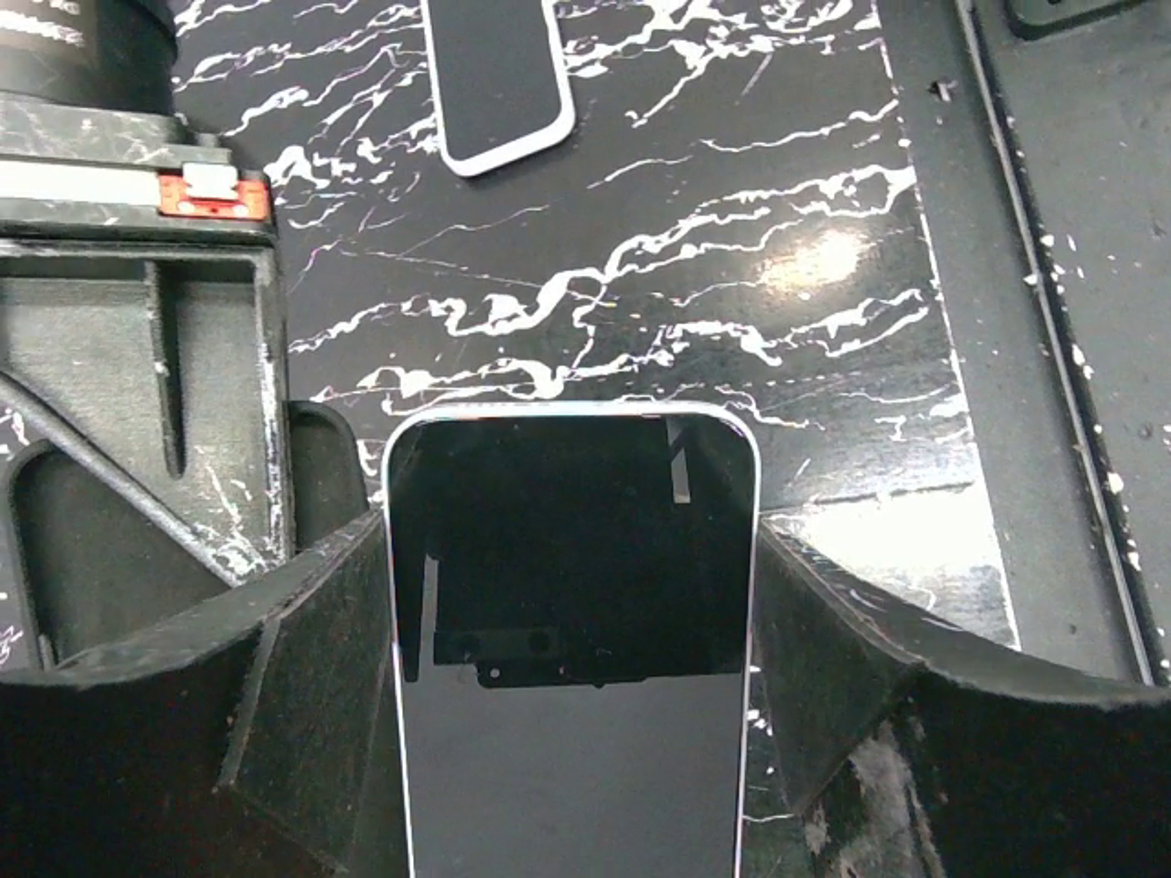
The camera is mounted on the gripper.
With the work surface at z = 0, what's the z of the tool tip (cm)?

16.7 cm.

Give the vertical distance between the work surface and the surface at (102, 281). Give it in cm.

21.0 cm.

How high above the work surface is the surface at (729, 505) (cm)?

16.7 cm.

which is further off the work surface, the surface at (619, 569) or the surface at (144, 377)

The surface at (144, 377).

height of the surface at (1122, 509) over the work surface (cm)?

0.0 cm.

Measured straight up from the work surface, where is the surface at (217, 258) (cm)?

20.5 cm.

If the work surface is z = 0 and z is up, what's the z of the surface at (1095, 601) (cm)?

0.0 cm.

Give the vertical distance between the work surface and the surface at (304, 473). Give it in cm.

17.3 cm.

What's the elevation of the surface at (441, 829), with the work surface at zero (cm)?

16.0 cm.

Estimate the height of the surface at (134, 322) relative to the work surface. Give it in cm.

20.4 cm.

